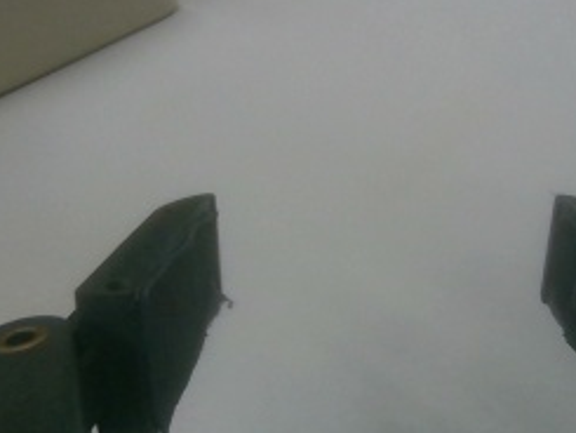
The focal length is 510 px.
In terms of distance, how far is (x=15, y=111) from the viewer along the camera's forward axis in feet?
1.214

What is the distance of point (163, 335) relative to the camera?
7.5cm

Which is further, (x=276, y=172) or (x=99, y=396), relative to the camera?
(x=276, y=172)

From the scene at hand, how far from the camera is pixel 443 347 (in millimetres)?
167

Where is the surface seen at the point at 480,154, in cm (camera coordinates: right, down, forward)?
(9.2, -3.0, 23.4)

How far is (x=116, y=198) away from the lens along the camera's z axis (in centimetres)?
26.9

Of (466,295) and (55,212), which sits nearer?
(466,295)

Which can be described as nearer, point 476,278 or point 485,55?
point 476,278

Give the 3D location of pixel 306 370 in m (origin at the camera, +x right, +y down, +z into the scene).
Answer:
(0.007, 0.051, 0.173)

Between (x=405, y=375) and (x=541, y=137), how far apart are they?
14.1 cm

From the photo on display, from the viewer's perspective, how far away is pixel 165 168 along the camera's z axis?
28.1 centimetres

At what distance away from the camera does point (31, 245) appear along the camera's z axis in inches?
10.03

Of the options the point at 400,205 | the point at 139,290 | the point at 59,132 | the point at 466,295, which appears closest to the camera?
the point at 139,290

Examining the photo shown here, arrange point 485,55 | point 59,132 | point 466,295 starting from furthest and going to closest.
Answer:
point 59,132 > point 485,55 > point 466,295

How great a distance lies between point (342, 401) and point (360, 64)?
0.225 metres

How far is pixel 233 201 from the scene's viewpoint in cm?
24.8

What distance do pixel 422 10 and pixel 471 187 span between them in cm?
20.5

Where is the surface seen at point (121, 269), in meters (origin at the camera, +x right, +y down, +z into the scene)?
(-0.023, 0.007, 0.075)

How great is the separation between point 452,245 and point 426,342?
0.148 ft

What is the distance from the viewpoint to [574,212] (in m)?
0.082

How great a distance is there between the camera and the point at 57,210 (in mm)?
272

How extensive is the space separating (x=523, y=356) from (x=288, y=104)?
19.8 cm

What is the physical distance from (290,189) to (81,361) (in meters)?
0.180
